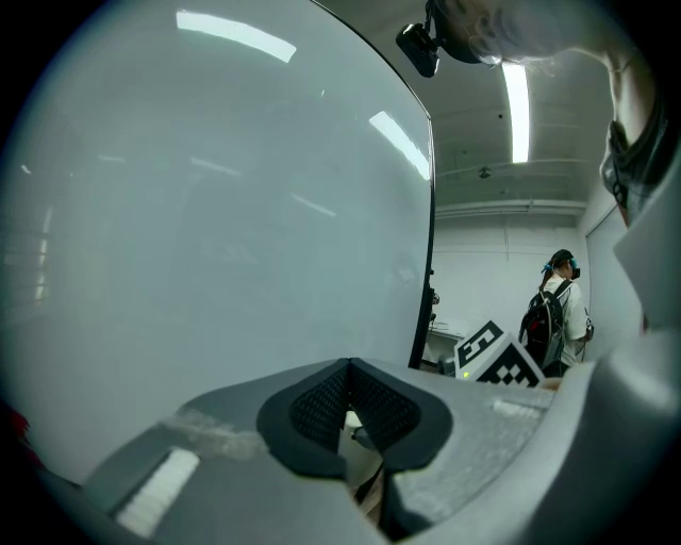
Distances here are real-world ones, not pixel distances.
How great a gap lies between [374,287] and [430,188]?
303 millimetres

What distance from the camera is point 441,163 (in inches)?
75.46

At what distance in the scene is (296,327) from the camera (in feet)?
0.46

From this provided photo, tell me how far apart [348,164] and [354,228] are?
0.08 m

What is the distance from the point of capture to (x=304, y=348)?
14.5cm

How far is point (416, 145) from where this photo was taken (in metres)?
0.29

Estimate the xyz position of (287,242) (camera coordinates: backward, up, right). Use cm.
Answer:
(-13.0, 2.7, -4.6)

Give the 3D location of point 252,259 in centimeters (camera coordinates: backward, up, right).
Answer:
(-11.2, 1.1, -6.8)

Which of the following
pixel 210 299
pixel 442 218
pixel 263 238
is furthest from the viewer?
pixel 442 218

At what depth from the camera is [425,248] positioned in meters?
0.31

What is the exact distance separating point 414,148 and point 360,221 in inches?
10.66

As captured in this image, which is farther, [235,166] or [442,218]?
[442,218]

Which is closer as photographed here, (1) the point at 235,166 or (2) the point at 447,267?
(1) the point at 235,166

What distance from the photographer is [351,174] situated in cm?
17.3

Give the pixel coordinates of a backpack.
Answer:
[552,319]

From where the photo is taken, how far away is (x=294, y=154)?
0.410ft

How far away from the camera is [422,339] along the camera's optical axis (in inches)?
13.16

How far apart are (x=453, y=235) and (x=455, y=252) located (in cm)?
28.2
